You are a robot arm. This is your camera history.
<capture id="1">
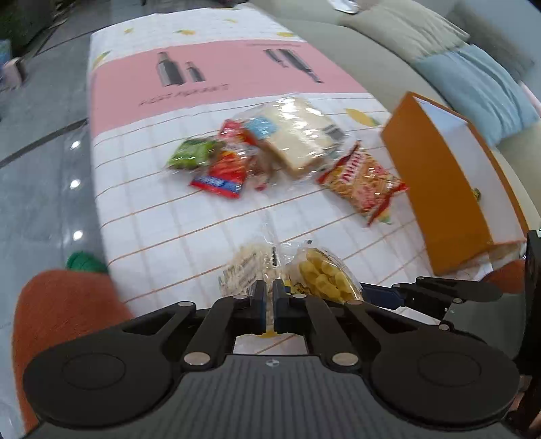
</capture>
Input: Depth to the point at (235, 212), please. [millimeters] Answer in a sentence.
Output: That's 297 millimetres.
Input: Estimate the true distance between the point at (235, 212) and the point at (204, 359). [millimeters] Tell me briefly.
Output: Around 244 millimetres.
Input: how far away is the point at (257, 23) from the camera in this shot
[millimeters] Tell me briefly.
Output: Depth: 647 millimetres.
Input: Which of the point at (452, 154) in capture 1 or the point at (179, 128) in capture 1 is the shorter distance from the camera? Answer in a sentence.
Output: The closer one is the point at (452, 154) in capture 1.
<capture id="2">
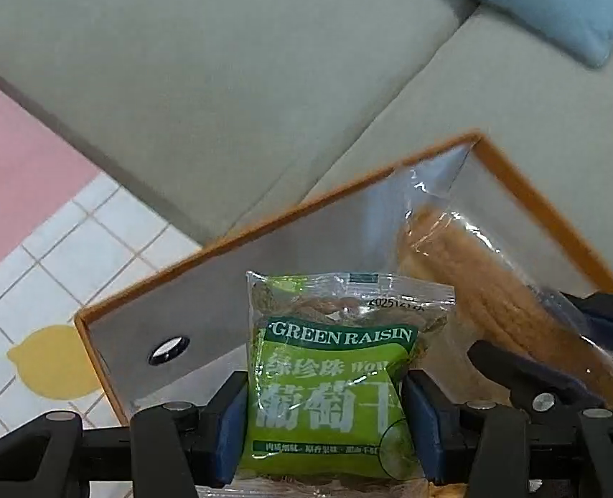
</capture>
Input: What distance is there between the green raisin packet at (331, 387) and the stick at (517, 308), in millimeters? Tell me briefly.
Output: Straight line: 78 millimetres.
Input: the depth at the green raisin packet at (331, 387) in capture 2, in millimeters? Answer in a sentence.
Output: It's roughly 136 millimetres from the lens.
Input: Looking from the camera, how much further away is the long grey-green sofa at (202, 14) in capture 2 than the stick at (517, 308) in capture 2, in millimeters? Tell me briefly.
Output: Roughly 292 millimetres.
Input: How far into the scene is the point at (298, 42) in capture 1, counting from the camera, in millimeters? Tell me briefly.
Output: Estimated at 608 millimetres.
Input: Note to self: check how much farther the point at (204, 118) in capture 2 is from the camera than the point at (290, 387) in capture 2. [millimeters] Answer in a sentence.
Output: The point at (204, 118) in capture 2 is farther by 264 millimetres.
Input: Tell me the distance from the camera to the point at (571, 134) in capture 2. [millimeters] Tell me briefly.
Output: 427 millimetres from the camera.
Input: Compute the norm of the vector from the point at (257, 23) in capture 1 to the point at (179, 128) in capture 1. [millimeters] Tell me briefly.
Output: Close to 622 millimetres.
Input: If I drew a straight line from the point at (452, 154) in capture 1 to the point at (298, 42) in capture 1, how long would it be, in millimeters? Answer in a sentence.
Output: It comes to 583 millimetres.
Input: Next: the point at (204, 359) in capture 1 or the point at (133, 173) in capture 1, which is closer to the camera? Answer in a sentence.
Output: The closer one is the point at (204, 359) in capture 1.
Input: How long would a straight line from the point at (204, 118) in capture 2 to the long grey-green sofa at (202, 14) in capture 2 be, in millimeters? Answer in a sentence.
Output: It comes to 139 millimetres.
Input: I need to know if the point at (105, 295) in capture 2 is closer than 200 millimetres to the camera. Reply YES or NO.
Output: NO.
